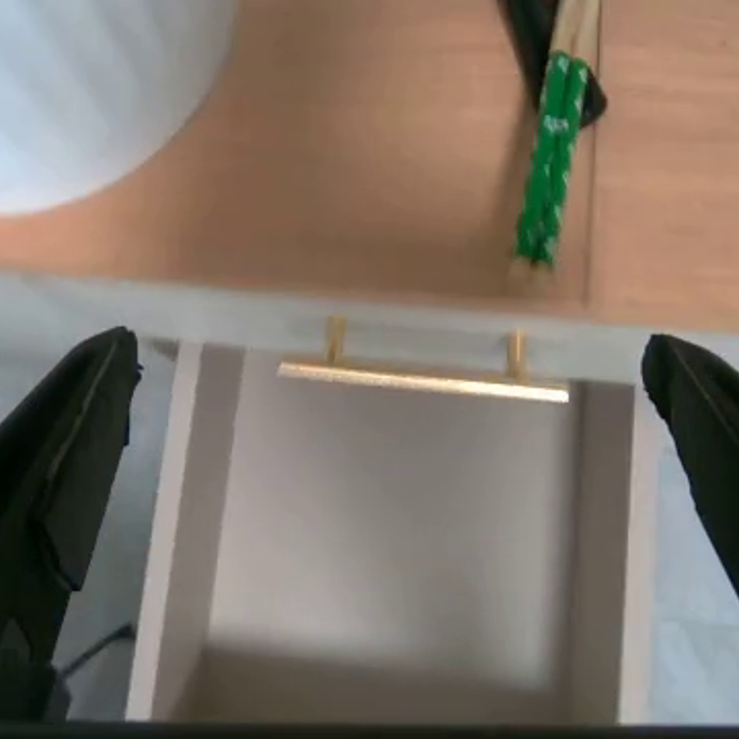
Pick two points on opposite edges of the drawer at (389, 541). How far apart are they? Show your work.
Real size ≈ 35.7 cm
Edge pixels: (152, 531), (652, 553)
Size in pixels = sqrt((652 - 152)^2 + (553 - 531)^2) = 500 px
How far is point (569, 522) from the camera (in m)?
0.599
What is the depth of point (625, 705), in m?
0.463
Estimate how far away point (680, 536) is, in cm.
91.5
